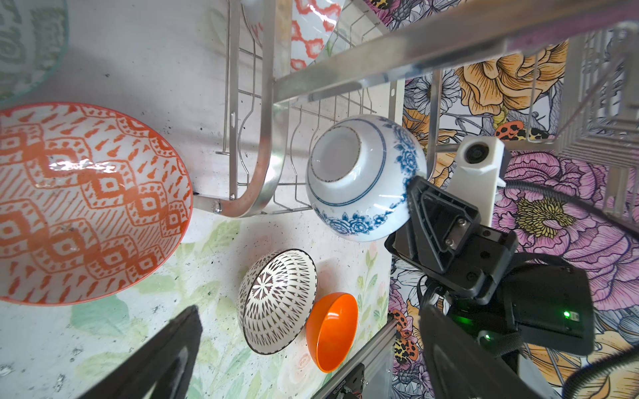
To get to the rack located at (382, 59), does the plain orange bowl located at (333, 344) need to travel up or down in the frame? up
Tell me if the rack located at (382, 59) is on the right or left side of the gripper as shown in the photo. right
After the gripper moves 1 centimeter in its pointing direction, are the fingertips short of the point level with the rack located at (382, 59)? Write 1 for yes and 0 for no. 1
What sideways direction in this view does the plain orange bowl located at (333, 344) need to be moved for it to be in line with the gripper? left
